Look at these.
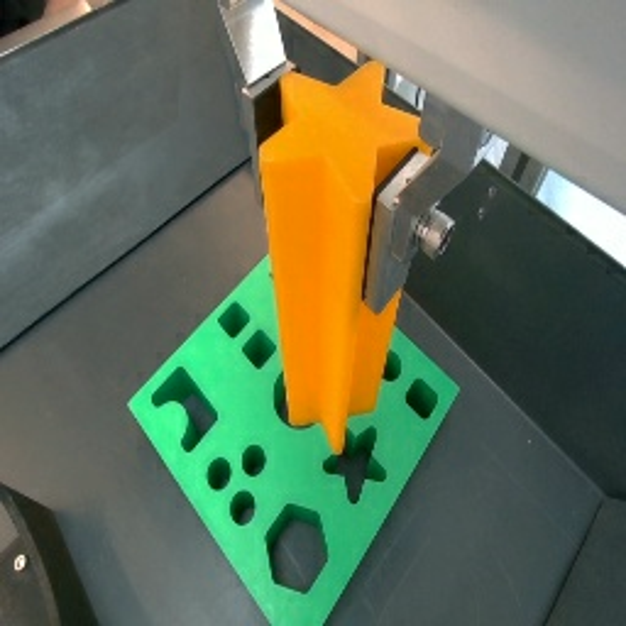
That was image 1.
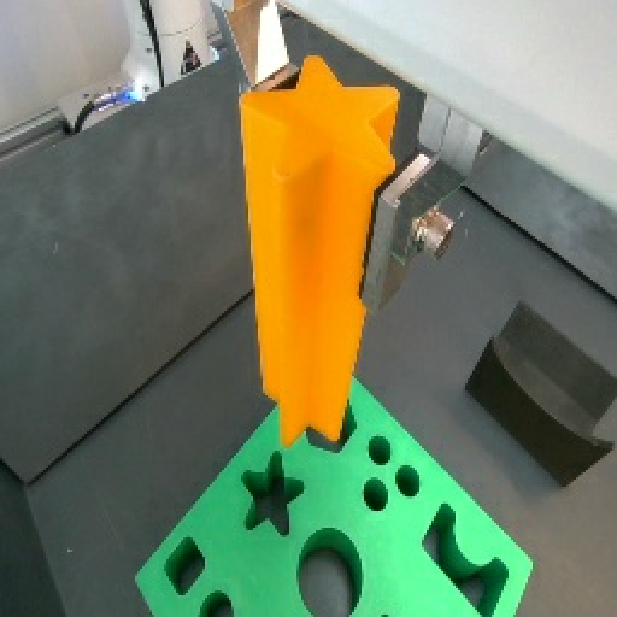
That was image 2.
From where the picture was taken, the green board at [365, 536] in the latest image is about 12.3 inches away.
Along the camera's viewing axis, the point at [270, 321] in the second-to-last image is 15.9 inches out.
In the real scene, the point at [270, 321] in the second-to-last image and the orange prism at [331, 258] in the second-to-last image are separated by 10.8 inches, point to point.
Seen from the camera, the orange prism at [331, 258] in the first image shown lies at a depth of 5.2 inches.
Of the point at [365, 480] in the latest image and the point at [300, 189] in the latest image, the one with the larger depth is the point at [365, 480] in the latest image.
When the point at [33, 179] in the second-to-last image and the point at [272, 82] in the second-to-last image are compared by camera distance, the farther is the point at [33, 179] in the second-to-last image.
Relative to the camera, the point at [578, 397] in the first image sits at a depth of 14.1 inches.
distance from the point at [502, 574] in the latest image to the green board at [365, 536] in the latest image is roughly 4.5 inches
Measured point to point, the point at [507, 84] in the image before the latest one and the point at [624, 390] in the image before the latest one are 14.3 inches apart.
